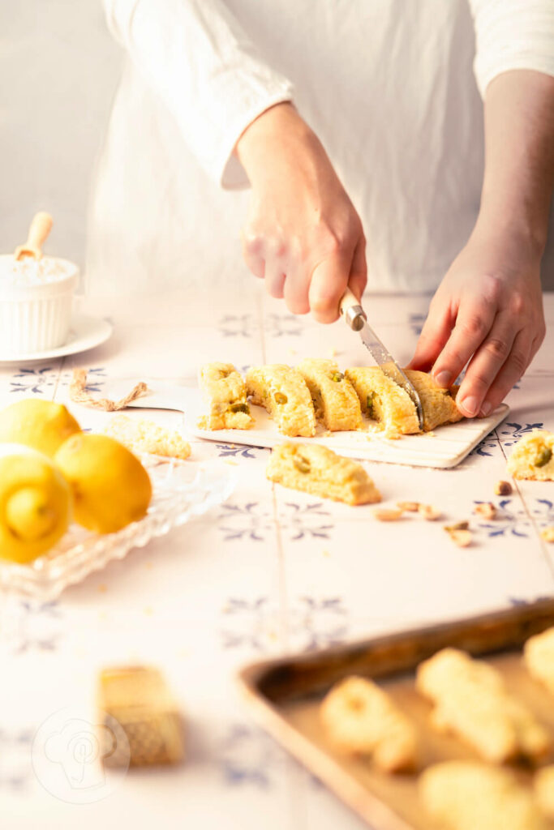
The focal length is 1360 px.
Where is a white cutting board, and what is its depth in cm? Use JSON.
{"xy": [340, 442], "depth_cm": 110.0}
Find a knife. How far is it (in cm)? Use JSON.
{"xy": [377, 348], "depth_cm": 115.0}
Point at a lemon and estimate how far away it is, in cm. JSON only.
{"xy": [104, 481], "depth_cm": 90.0}
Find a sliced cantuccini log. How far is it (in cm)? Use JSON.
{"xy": [283, 398], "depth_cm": 111.6}
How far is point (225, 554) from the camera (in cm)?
93.8
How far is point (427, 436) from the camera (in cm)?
111.2
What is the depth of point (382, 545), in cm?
95.4
